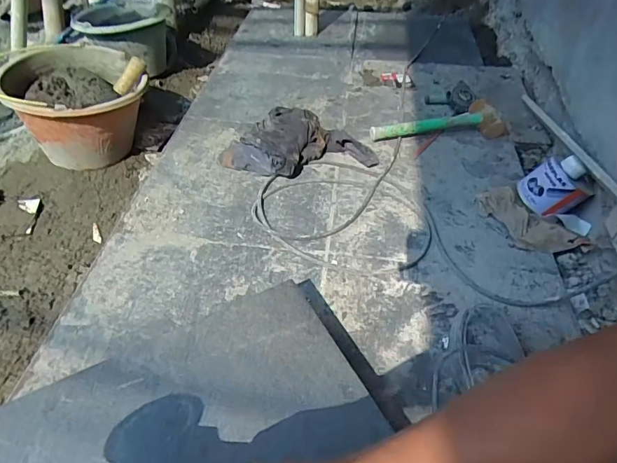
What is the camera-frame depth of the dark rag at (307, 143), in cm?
98.6
